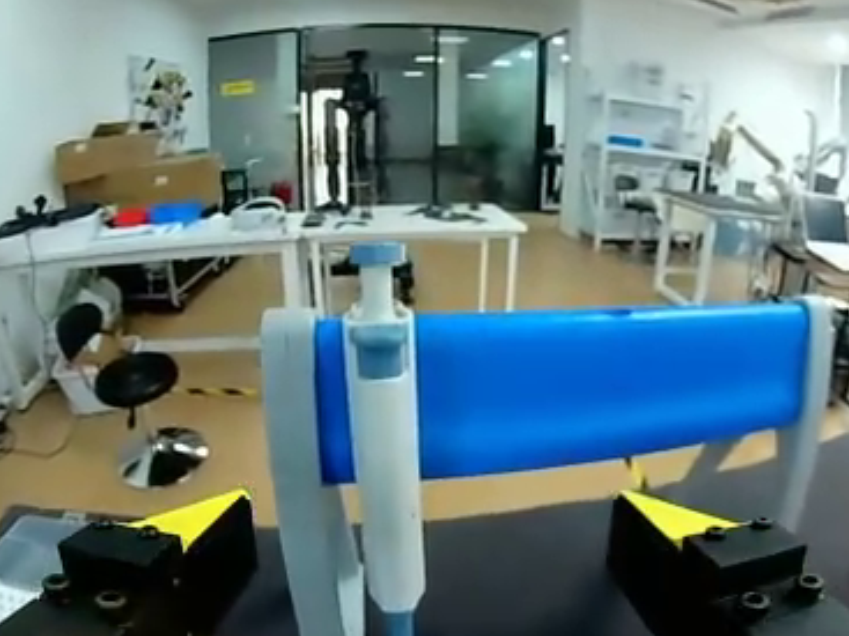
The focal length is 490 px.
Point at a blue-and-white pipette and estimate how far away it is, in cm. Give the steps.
Position in the image: (385, 459)
Edge pixels: (355, 473), (420, 470)
Size in the image = √((420 − 355)² + (473 − 470)²) = 65 px
Real size ≈ 2.3 cm
Depth = focal length × real size ÷ size in the image = 490 × 2.3 ÷ 65 = 17.3 cm
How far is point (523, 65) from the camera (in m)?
5.248
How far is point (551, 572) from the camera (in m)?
0.372
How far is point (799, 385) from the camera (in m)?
0.220
